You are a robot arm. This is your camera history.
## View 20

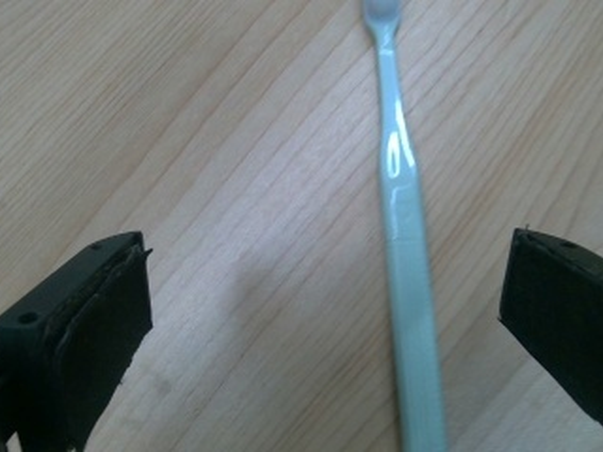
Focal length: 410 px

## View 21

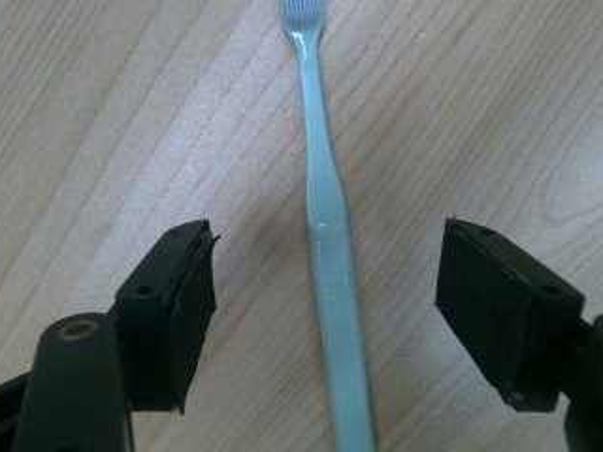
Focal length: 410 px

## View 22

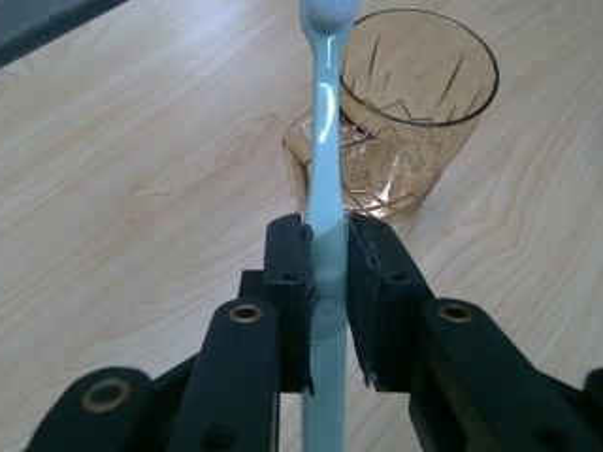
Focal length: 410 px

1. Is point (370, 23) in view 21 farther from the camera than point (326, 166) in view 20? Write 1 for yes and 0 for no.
0
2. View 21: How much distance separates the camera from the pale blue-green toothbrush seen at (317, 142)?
12.4cm
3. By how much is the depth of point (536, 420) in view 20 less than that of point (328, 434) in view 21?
2.2cm
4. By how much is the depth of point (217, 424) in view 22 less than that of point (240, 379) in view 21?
9.4cm
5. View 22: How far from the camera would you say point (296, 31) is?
34.8cm
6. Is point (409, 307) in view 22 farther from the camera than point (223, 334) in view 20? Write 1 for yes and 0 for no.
0
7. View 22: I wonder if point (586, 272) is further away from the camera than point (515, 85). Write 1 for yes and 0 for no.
0
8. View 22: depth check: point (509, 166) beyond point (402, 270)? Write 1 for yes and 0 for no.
1
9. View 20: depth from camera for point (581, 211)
13.1cm
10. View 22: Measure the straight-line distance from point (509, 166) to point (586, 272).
8.4cm
